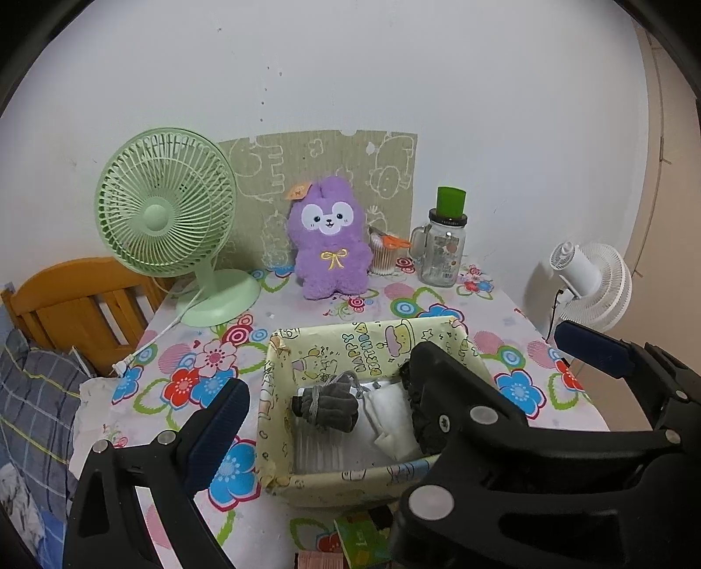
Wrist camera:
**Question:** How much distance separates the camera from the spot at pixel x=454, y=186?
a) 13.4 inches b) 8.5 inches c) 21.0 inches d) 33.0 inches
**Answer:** c

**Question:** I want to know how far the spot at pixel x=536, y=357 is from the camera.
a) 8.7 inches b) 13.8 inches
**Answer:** b

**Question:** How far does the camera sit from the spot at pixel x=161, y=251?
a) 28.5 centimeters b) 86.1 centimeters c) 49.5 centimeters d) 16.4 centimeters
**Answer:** a

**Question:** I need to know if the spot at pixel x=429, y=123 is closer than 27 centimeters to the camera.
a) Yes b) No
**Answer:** b

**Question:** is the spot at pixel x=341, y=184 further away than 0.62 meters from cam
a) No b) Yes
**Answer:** a

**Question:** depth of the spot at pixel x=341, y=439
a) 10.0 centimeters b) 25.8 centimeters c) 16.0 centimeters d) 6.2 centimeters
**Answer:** b

